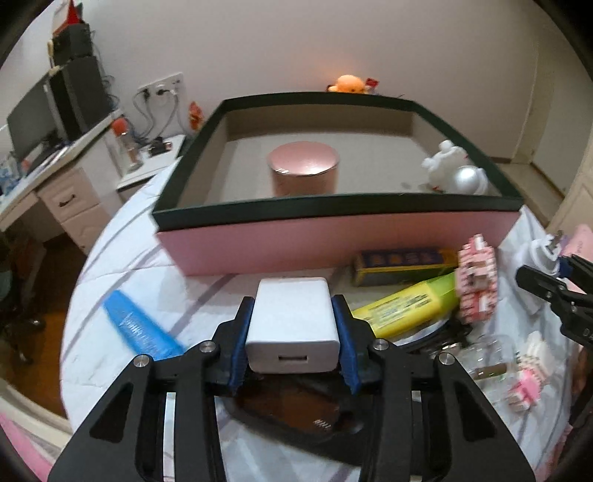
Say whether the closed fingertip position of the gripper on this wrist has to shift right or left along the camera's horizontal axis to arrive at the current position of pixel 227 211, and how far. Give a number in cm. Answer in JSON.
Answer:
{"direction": "left", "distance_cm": 3.2}

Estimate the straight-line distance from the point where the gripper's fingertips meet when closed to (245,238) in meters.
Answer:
0.05

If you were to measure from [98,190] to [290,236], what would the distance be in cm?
93.8

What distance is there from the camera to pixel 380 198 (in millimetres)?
110

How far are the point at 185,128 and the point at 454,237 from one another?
1.28m

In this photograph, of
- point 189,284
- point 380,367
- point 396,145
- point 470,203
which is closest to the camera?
point 380,367

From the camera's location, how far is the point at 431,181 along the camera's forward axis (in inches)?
7.42

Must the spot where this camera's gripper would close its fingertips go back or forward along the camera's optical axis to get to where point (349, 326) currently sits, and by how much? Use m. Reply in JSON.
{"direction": "back", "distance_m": 0.043}

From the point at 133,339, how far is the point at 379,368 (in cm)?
13.2

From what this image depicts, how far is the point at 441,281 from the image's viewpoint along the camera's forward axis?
12.3 centimetres

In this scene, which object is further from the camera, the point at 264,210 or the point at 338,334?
the point at 264,210

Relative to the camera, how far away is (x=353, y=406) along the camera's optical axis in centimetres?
8.3

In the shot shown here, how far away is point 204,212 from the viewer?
4.40 inches

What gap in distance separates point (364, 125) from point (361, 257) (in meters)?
0.24

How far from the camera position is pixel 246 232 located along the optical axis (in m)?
0.12

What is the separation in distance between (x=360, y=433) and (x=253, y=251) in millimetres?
115

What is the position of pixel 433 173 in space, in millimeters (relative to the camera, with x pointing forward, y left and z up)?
(178, -135, 67)

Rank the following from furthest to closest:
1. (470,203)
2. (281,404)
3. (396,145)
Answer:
(396,145) → (470,203) → (281,404)

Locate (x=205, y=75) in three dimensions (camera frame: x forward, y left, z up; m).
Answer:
(0.845, 0.422, 0.832)

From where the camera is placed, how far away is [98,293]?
13.8cm

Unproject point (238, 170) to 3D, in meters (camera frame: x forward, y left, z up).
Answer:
(0.228, 0.055, 0.077)

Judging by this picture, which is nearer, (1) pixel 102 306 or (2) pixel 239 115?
(1) pixel 102 306

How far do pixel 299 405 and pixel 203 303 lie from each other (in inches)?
3.39

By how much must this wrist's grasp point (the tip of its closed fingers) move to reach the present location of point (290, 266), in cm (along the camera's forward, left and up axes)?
(1.6, 0.0, 2.0)

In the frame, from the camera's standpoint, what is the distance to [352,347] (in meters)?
0.08

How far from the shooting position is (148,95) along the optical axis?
0.81m
